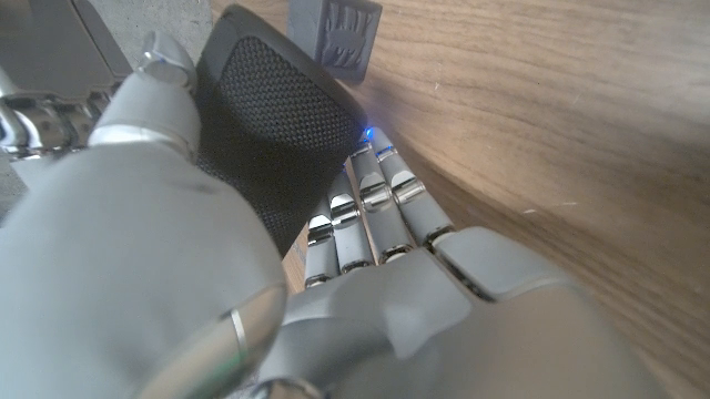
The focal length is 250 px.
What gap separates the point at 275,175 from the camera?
111mm

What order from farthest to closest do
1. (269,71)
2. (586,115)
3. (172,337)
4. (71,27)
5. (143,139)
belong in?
(71,27) > (586,115) > (269,71) > (143,139) > (172,337)

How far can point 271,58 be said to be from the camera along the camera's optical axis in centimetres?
9.0

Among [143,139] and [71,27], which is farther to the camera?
[71,27]

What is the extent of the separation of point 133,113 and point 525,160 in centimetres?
16.7

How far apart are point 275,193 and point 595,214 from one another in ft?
0.491

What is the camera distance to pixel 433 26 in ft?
0.546

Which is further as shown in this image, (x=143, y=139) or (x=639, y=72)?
(x=639, y=72)

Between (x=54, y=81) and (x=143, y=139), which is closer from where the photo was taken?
(x=143, y=139)

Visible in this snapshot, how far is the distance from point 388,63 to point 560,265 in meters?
0.172

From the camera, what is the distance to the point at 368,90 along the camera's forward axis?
0.224m

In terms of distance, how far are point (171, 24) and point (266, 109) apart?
79.2cm

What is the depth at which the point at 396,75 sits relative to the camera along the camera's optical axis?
0.648 feet

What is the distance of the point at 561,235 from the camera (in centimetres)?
12.8

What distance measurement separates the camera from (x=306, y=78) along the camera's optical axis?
0.312 ft

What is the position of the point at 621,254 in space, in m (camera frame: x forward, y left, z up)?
(0.112, -0.122, -0.020)

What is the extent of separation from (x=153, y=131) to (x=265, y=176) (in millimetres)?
50

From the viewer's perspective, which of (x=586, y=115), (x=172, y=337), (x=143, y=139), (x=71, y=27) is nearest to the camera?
(x=172, y=337)

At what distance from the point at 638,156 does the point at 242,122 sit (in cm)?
16.3

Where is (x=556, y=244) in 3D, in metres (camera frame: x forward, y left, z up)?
(0.130, -0.109, -0.019)

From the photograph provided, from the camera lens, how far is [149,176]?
0.050 m

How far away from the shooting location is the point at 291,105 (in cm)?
9.8

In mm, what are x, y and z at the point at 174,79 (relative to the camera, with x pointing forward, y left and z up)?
(79, 55, 37)
